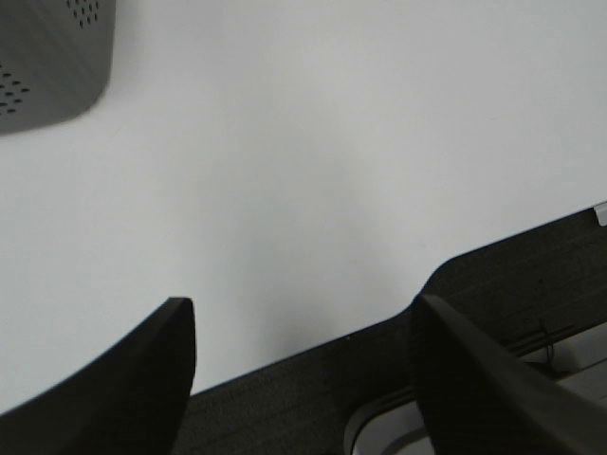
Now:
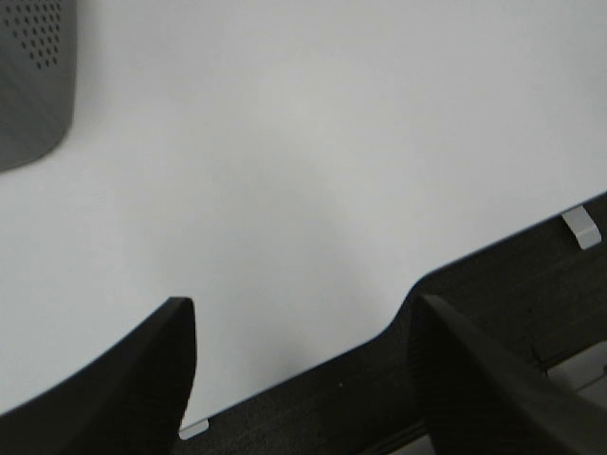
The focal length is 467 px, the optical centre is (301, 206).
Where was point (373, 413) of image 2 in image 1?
[377, 367]
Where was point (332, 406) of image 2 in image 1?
[338, 357]
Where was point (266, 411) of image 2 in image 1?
hidden
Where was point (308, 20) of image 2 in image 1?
out of view
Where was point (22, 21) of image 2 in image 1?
out of view
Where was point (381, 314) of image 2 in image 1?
[406, 294]
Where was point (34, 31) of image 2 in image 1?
out of view
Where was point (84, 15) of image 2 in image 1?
out of view
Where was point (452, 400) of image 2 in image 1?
on the gripper
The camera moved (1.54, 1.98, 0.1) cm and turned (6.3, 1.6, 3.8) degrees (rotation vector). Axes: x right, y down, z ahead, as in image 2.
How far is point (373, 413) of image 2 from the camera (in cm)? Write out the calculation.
In image 1: (377, 367)
Lens distortion: small
With the camera's turn undone = (377, 367) rotated by (-6.3, -1.6, -3.8) degrees = (379, 421)
Shift in y = 421 - 413 = 8 px, too small to triangulate
Depth ~ 102.4 cm
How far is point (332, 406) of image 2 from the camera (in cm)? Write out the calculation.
In image 1: (338, 357)
Lens distortion: small
With the camera's turn undone = (338, 357) rotated by (-6.3, -1.6, -3.8) degrees = (338, 413)
Shift in y = 413 - 406 = 7 px, too small to triangulate
Depth ~ 102.6 cm
